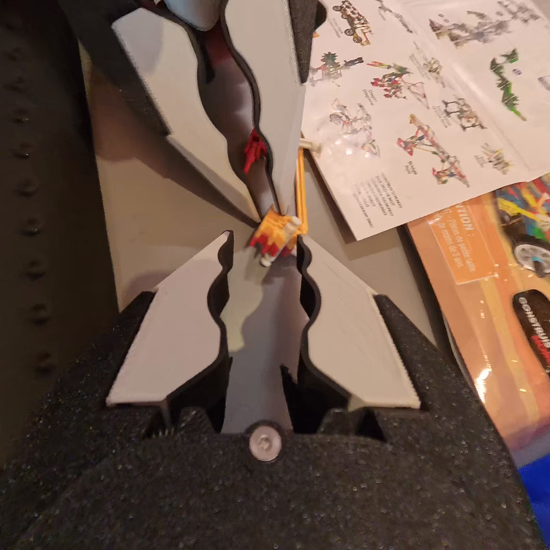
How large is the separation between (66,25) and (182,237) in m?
0.163

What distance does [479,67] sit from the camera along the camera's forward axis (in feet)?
0.722

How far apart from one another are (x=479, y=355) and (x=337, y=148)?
5.80 inches

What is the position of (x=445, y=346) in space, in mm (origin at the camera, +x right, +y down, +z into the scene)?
(104, 43, 174)

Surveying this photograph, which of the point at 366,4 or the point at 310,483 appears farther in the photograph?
the point at 366,4

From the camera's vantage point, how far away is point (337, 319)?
0.277ft

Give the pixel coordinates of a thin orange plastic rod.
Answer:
(300, 185)

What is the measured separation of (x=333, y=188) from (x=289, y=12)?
0.089 metres

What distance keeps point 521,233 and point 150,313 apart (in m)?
0.236

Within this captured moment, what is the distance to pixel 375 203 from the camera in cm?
17.2

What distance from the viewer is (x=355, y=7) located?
0.211 metres

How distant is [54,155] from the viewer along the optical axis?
144 mm

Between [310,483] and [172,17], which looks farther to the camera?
[172,17]

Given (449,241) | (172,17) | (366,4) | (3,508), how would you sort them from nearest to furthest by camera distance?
(3,508)
(172,17)
(449,241)
(366,4)

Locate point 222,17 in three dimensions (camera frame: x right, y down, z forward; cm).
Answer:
(-2.0, -9.8, 10.1)

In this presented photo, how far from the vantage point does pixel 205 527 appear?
4.3cm

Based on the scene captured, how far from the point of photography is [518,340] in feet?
0.545

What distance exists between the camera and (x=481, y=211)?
185 millimetres
